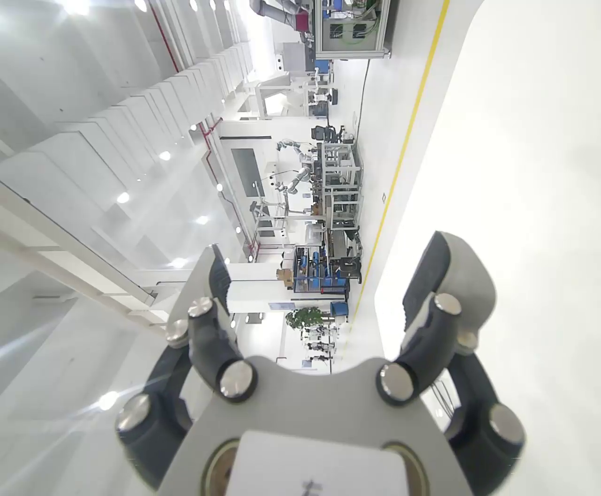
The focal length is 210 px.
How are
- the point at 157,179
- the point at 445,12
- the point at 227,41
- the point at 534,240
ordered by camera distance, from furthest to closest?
the point at 227,41 → the point at 157,179 → the point at 445,12 → the point at 534,240

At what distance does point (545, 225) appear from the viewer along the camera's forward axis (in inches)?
9.42

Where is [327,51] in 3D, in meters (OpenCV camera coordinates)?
(0.112, -2.229, 2.589)

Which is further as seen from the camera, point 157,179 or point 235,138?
point 235,138

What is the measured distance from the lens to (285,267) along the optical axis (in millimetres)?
5869

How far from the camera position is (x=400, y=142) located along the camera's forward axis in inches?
92.84

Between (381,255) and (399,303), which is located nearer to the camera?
(399,303)

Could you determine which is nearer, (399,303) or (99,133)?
(399,303)

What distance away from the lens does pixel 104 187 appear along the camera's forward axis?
2605 millimetres

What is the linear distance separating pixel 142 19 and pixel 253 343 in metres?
8.01

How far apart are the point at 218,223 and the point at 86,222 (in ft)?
11.33

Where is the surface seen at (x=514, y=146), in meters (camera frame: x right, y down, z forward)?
(0.260, -0.113, 0.277)

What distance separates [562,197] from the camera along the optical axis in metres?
0.22

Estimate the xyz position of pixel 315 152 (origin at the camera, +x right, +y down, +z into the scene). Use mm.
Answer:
(-78, -1947, 5118)

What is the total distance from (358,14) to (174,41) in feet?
11.51

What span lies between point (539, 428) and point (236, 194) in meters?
6.87

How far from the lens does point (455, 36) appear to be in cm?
142.4

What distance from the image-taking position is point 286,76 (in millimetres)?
5638

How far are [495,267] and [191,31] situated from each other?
245.35 inches

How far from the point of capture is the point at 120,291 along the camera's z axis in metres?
3.44

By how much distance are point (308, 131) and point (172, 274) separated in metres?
4.90

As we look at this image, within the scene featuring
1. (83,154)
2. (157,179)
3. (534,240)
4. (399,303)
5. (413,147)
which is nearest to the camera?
(534,240)

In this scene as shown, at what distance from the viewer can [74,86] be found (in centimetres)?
264.7
